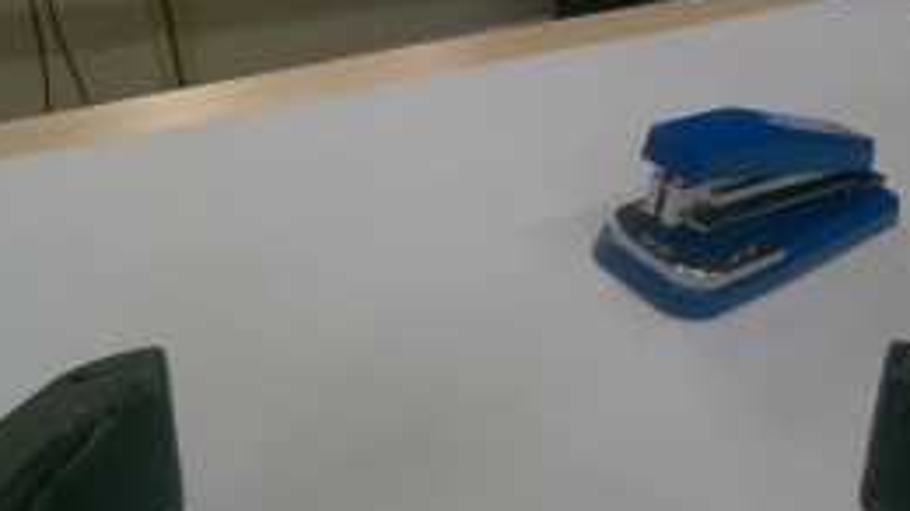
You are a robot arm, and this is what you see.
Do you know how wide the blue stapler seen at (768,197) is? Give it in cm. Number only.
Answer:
6.6
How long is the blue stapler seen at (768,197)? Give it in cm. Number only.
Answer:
11.7
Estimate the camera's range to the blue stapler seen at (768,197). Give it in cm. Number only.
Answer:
28.1
